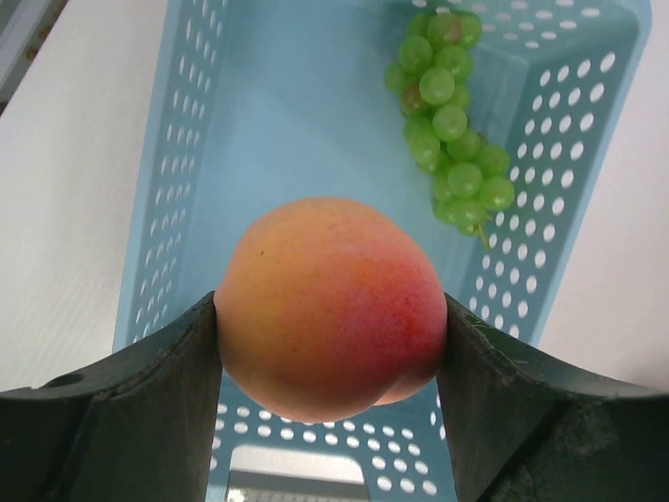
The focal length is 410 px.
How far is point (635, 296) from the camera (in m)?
0.318
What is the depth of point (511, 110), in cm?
26.7
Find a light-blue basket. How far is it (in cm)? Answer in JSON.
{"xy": [275, 112], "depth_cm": 24.9}
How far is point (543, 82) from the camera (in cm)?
24.6
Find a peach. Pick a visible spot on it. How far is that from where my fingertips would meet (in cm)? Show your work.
Where the fingertips would meet: pixel (331, 302), depth ≈ 14.9 cm
Peach: pixel (330, 302), depth ≈ 10.2 cm
Forward = object depth - fingertip depth = 10.2 - 14.9 = -4.7 cm
Right of the fingertips ≈ 0.1 cm
Down from the fingertips ≈ -0.6 cm
Total distance = √(forward² + right² + down²) = √((-4.7)² + 0.1² + (-0.6)²) = 4.7 cm
